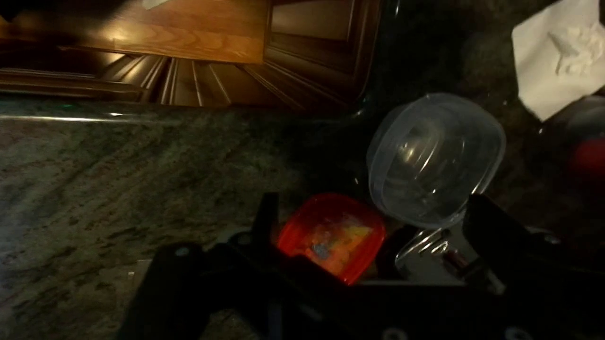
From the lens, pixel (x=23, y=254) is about 15.1 inches away.
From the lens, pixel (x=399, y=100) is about 18.0 inches away.
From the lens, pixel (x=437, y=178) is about 19.4 inches away.
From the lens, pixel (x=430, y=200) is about 19.0 inches away.
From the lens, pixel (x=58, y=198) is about 14.6 inches away.
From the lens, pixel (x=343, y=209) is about 19.0 inches away.
